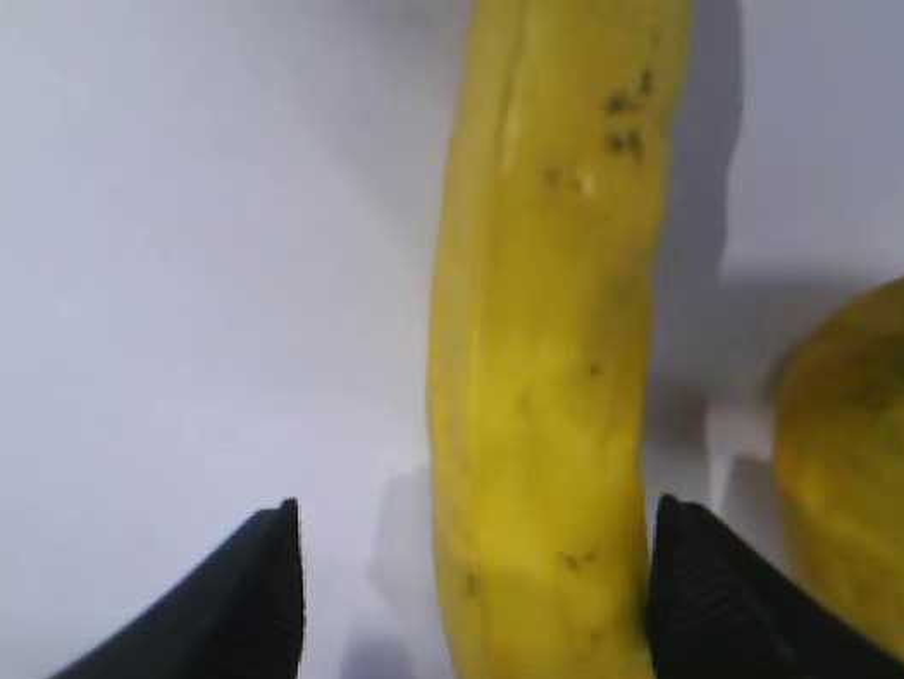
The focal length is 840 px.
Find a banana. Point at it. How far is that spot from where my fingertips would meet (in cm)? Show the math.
Where the fingertips would meet: pixel (476, 559), depth: about 12.1 cm
Banana: pixel (555, 197), depth: about 12.2 cm
Forward = object depth - fingertip depth = 12.2 - 12.1 = 0.1 cm
Right of the fingertips: about 1.1 cm
Down from the fingertips: about -5.2 cm
Distance = sqrt(forward^2 + right^2 + down^2) = sqrt(0.1^2 + 1.1^2 + (-5.2)^2) = 5.3 cm
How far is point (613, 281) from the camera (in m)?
0.126
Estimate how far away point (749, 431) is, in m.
0.176
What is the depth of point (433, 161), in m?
0.159
